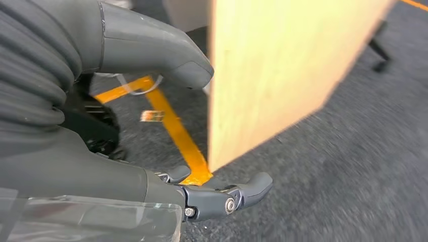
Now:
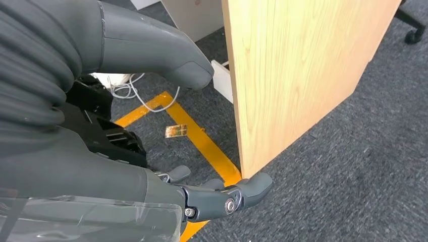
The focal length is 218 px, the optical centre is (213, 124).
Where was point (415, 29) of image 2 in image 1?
[383, 60]
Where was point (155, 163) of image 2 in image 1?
[127, 143]
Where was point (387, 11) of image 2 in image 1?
[357, 40]
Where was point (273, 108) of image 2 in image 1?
[245, 109]
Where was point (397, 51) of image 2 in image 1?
[365, 76]
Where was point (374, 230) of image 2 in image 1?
[315, 229]
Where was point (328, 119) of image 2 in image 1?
[295, 127]
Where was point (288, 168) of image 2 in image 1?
[252, 166]
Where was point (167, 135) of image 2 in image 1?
[143, 119]
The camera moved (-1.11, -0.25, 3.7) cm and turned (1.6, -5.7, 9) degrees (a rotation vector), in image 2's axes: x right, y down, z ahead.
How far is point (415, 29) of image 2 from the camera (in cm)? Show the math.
In image 1: (383, 60)
Lens distortion: small
Without the rotation = (383, 60) rotated by (-1.6, 5.7, -9) degrees = (406, 32)
Parallax in x = 406 - 415 = -9 px, too small to triangulate
Depth ≈ 100.3 cm
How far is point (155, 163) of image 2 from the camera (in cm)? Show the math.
In image 1: (127, 143)
Lens distortion: small
Without the rotation = (127, 143) rotated by (-1.6, 5.7, -9) degrees = (155, 160)
Parallax in y = 160 - 163 = -3 px, too small to triangulate
Depth ≈ 80.3 cm
